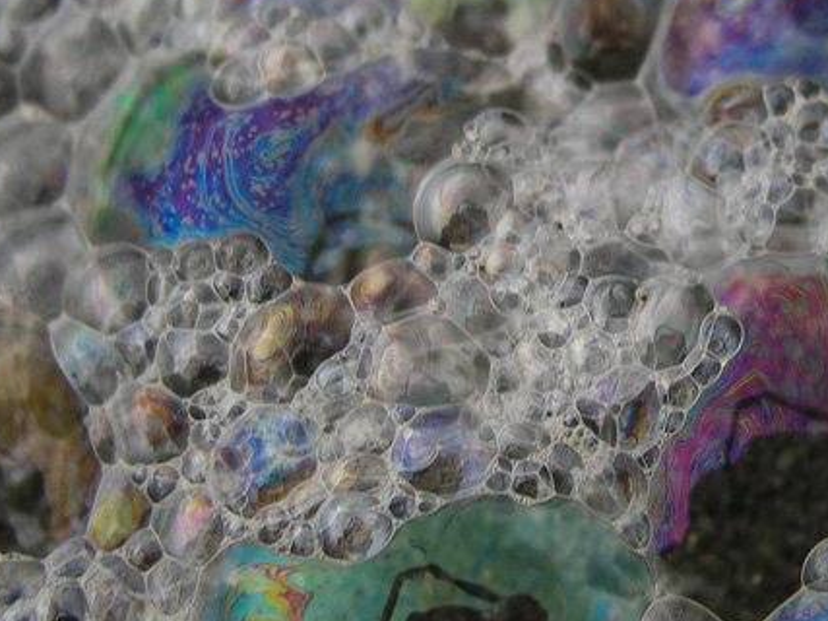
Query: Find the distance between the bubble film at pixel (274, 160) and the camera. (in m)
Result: 0.094 m.
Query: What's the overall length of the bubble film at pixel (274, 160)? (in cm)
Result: 2.0 cm.
